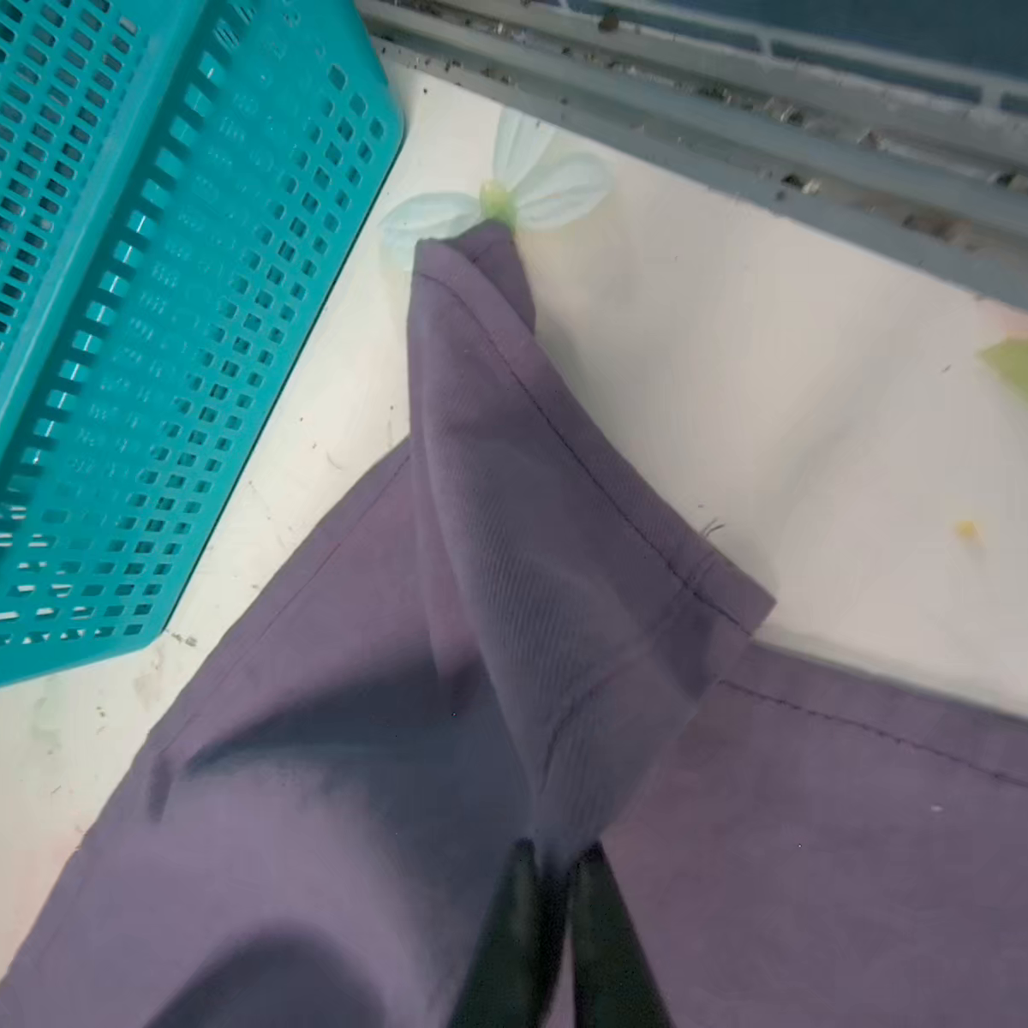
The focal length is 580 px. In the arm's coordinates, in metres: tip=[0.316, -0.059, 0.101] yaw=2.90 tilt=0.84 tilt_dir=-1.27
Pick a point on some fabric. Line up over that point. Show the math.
Fabric: at (804, 804)
Spot straight below the gripper: (689, 780)
Offset right in the picture: about 0.031 m
Offset up in the picture: about -0.003 m
Picture right, in the arm's axes = (cos(yaw), sin(yaw)) = (cos(2.90), sin(2.90)) = (-0.971, 0.239)
Picture up, in the arm's axes = (-sin(yaw), cos(yaw)) = (-0.239, -0.971)
Move = offset right * picture right + offset up * picture up = 0.031 * (-0.971, 0.239) + (-0.003) * (-0.239, -0.971) = (-0.029, 0.010) m
New position = tip + move = (0.316, -0.059) + (-0.029, 0.010) = (0.287, -0.049) m
Distance to move = sqrt((-0.029)^2 + 0.010^2) = 0.031 m
Lined up before the move (within 0.02 m)? 0.031 >= 0.02, so no
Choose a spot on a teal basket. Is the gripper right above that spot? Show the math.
Teal basket: at (136, 165)
Spot straight below the gripper: (689, 780)
Offset right in the picture: about -0.136 m
Offset up in the picture: about 0.175 m
Picture right, in the arm's axes = (cos(yaw), sin(yaw)) = (cos(2.90), sin(2.90)) = (-0.971, 0.239)
Picture up, in the arm's axes = (-sin(yaw), cos(yaw)) = (-0.239, -0.971)
Move = offset right * picture right + offset up * picture up = -0.136 * (-0.971, 0.239) + 0.175 * (-0.239, -0.971) = (0.090, -0.202) m
New position = tip + move = (0.316, -0.059) + (0.090, -0.202) = (0.406, -0.261) m
Distance to move = sqrt(0.090^2 + (-0.202)^2) = 0.221 m
Lined up (within 0.02 m)? 0.221 >= 0.02, so no
